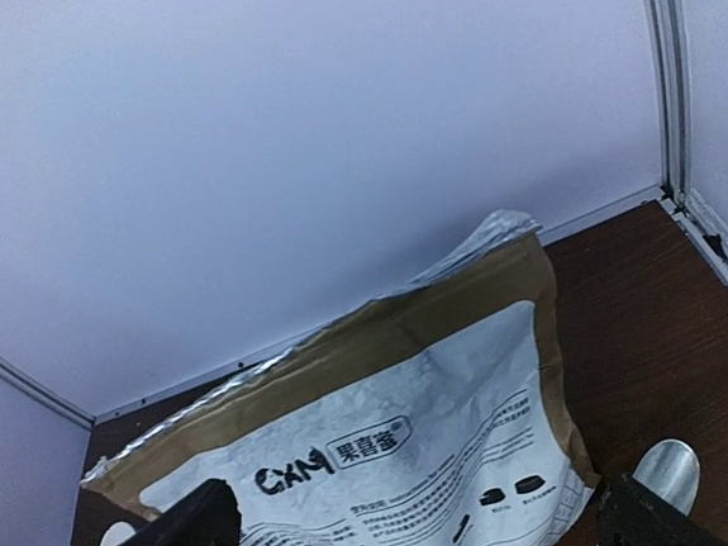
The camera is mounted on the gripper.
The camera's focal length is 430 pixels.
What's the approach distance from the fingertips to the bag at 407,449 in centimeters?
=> About 7.2 cm.
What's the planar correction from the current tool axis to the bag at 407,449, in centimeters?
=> Left 0.4 cm and down 5.4 cm.
